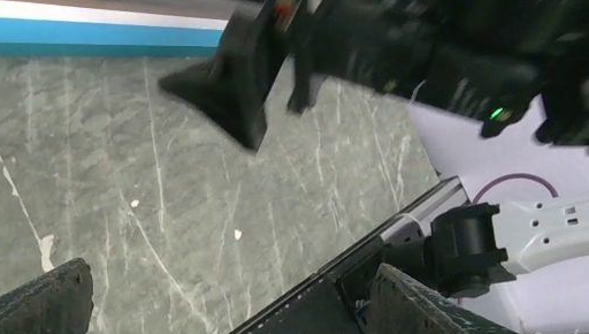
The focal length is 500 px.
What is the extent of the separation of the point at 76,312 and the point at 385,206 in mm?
561

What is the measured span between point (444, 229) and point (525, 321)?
0.407 meters

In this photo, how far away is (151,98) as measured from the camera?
1.466 ft

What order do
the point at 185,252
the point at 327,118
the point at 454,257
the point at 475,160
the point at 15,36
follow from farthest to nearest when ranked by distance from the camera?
the point at 475,160, the point at 327,118, the point at 454,257, the point at 185,252, the point at 15,36

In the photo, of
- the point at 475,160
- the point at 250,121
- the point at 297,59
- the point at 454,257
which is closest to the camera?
the point at 297,59

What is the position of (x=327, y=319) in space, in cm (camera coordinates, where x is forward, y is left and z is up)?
(50.3, -3.3, -15.7)

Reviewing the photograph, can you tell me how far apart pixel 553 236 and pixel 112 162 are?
1.294 ft

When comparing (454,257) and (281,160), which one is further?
(281,160)

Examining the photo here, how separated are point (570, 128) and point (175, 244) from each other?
0.292 meters

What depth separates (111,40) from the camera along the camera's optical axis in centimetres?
42.1

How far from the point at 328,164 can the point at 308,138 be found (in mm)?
39

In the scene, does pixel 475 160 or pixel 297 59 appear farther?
pixel 475 160

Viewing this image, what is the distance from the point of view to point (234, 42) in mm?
220

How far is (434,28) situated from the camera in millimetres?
249

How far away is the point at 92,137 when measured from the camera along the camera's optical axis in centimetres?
38.9

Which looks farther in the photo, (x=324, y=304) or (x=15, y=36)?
(x=324, y=304)

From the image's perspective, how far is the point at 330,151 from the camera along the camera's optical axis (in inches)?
24.11

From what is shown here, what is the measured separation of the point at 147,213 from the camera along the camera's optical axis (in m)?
0.401

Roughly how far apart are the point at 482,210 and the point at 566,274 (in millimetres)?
365

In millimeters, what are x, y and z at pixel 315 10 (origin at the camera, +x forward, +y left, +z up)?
(244, -9, 73)

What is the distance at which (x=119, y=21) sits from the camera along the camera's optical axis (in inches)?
17.52

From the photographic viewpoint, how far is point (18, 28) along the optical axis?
0.365m

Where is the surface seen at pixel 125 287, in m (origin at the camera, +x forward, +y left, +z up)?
(0.363, 0.129, -0.092)
